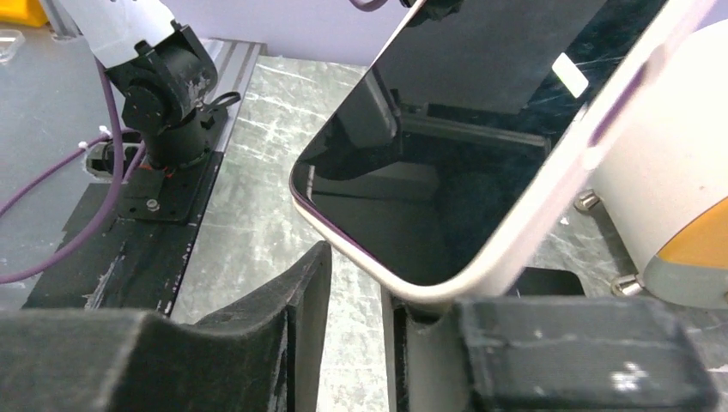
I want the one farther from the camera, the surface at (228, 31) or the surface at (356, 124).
The surface at (228, 31)
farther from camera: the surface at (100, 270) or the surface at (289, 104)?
The surface at (289, 104)
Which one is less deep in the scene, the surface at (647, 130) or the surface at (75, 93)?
The surface at (647, 130)
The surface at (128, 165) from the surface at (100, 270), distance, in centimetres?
12.8 cm
